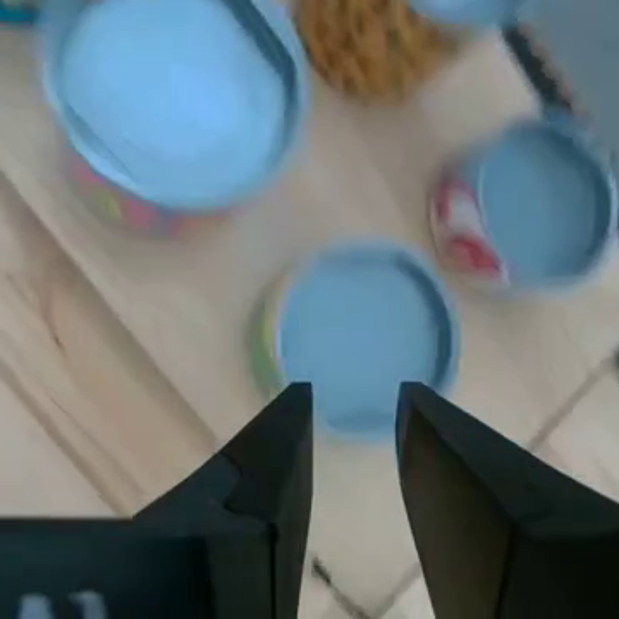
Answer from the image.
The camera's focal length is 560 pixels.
Prompt: What direction, left or right, puts the gripper in line with the can near (181, 128)?
Response: left

Prompt: in gripper-cam coordinates, is the can near (181, 128) an up move or a down move?
Response: up

Prompt: if the hand moves 9.1 centimetres straight ahead, does it still fall short of the can near (181, 128)
Response: nope

